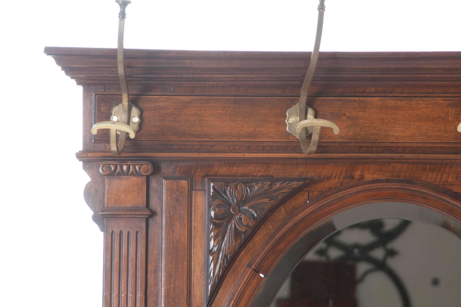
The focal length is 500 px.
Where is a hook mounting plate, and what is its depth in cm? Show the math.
Position in the image: (295, 120)
Edge pixels: (291, 134), (306, 106)
Apparent span = sqrt((306 - 291)^2 + (134 - 106)^2) = 32 px
Actual span ≈ 5.4 cm
Depth = focal length * actual span / apparent span = 500 * 5.4 / 32 = 84.4 cm
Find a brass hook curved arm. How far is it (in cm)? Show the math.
Position in the image: (113, 127)
Edge pixels: (93, 125), (133, 130)
Apparent span = sqrt((133 - 93)^2 + (130 - 125)^2) = 40 px
Actual span ≈ 6.3 cm
Depth = focal length * actual span / apparent span = 500 * 6.3 / 40 = 78.8 cm
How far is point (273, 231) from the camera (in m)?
0.86
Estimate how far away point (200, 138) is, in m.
0.85
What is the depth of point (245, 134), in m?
0.85
